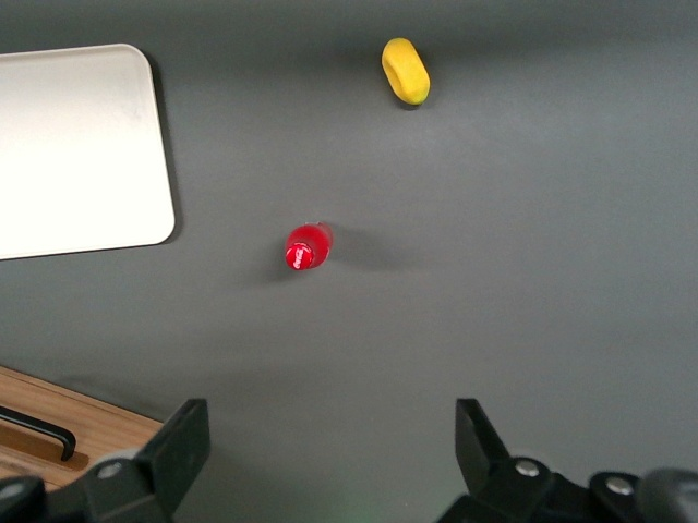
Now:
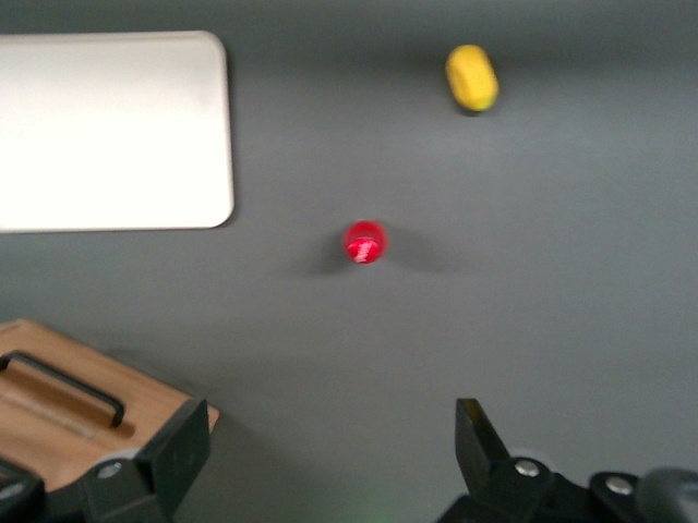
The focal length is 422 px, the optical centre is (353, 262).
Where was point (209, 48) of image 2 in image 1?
[133, 60]
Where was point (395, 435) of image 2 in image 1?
[364, 438]
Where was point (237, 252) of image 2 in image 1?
[184, 267]
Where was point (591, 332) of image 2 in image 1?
[550, 317]
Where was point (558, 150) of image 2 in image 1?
[500, 137]
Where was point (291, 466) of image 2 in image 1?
[262, 480]
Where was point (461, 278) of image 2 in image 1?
[415, 274]
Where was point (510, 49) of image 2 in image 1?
[443, 39]
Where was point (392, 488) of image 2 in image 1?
[366, 492]
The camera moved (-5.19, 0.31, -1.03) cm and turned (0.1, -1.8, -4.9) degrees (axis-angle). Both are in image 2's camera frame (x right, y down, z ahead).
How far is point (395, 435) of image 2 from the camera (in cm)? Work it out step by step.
In image 1: (364, 438)
Lens distortion: small
With the camera's turn undone = (364, 438) rotated by (-0.1, 1.8, 4.9) degrees = (362, 440)
Shift in x = 362 - 395 = -33 px
Pixels from centre = 362 - 353 = 9 px
Depth = (focal length * move right - pixels from centre * move ahead) / shift = (422 * (-5.19) - 9 * (-1.03)) / (-33) = (-2190.18 - (-9.27)) / (-33) = -2180.91 / (-33) = 66.1 cm
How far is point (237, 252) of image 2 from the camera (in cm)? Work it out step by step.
In image 1: (184, 267)
Lens distortion: small
With the camera's turn undone = (184, 267) rotated by (-0.1, 1.8, 4.9) degrees = (199, 254)
Shift in x = 199 - 237 = -38 px
Pixels from centre = 199 - 353 = -154 px
Depth = (focal length * move right - pixels from centre * move ahead) / shift = (422 * (-5.19) - (-154) * (-1.03)) / (-38) = (-2190.18 - 158.62) / (-38) = -2348.8 / (-38) = 61.8 cm
